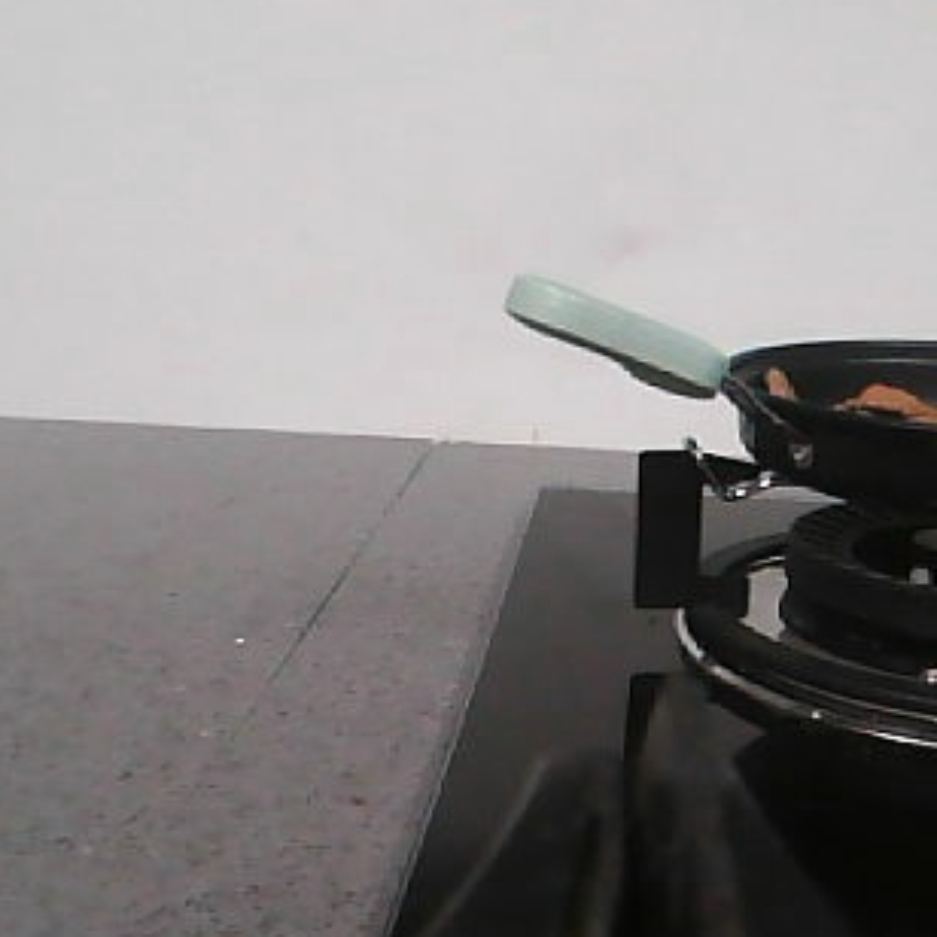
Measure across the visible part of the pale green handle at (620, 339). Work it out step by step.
True size ≈ 6.0 cm
Endpoints: (509, 295), (721, 380)
Apparent size = √((721 - 509)² + (380 - 295)²) = 228 px
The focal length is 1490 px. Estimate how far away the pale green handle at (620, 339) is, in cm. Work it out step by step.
Distance from the camera = focal length · true size / apparent size = 1490 · 6.0 / 228 = 39.2 cm
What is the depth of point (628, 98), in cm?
69.6
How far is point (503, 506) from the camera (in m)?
0.631
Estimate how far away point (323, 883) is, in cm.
33.0
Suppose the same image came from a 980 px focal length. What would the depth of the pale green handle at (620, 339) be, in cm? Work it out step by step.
Distance from the camera = focal length · true size / apparent size = 980 · 6.0 / 228 = 25.8 cm
